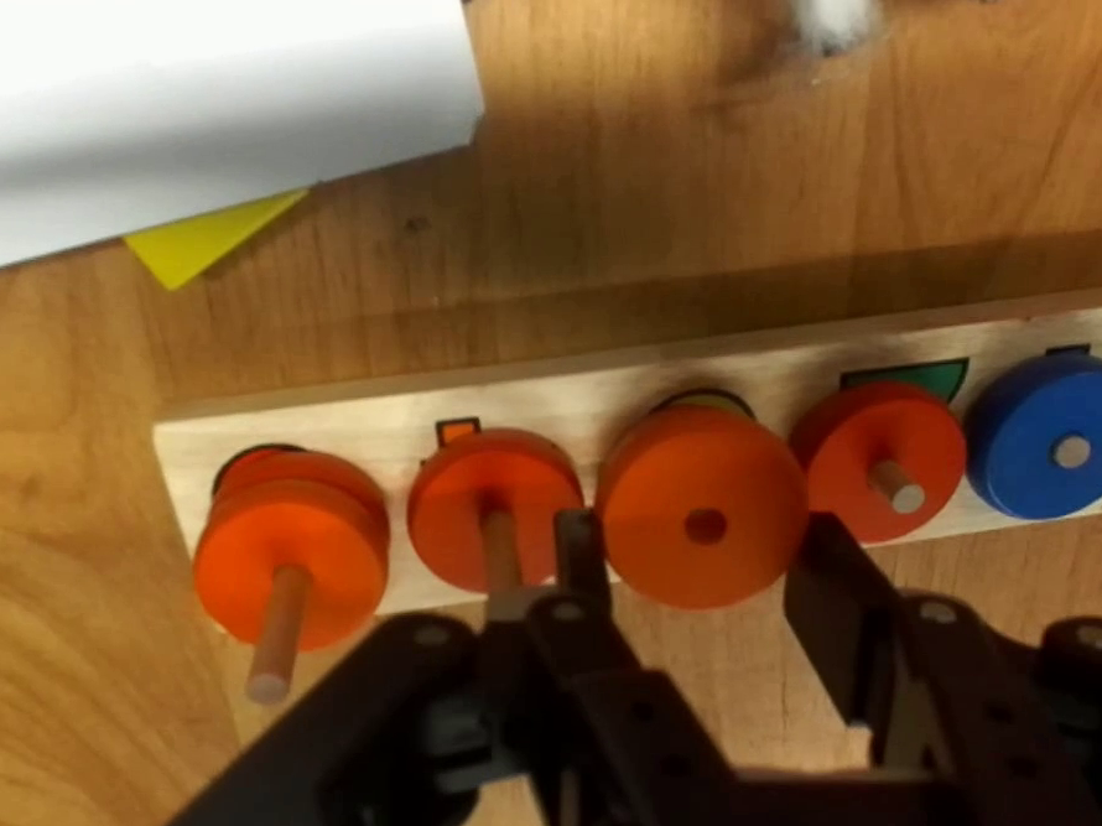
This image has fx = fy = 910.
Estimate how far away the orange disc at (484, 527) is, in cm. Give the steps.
Real size ≈ 3.6 cm
Edges: (459, 588), (523, 432)
Size in the image = √((523 − 459)² + (588 − 432)²) = 169 px
Depth = focal length × real size / size in the image = 910 × 3.6 / 169 = 19.4 cm
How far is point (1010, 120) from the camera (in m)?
0.180
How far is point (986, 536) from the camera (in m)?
0.227
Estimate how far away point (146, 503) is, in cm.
20.0
